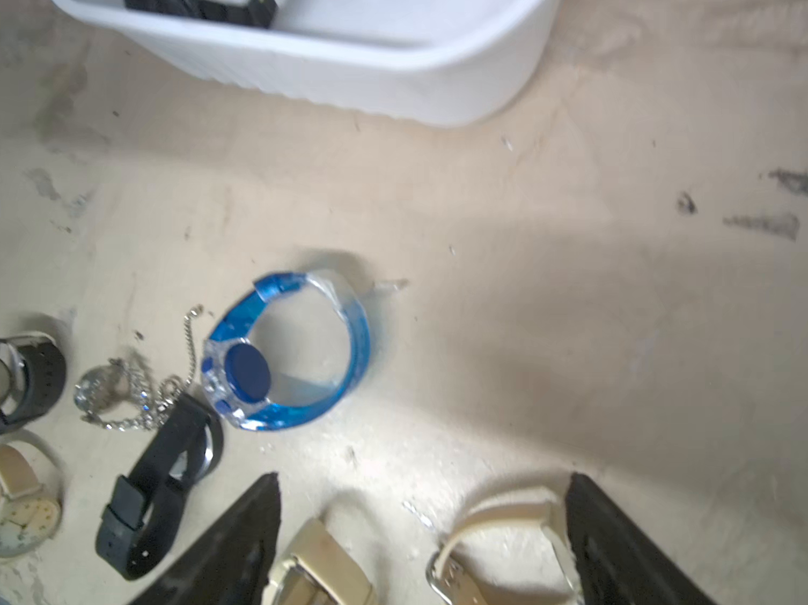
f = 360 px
the small white-strapped watch at column 6, row 512 horizontal side vs hand = left
the blue watch at column 235, row 369 forward offset from fingertips along the gripper's pointing direction = 0.075 metres
the tan watch at column 328, row 579 horizontal side vs hand = left
end effector lateral offset to the blue watch at column 235, row 369 = 0.090 metres left
forward gap from the fingertips along the gripper's pointing direction to the tan watch at column 328, row 579 = 0.024 metres
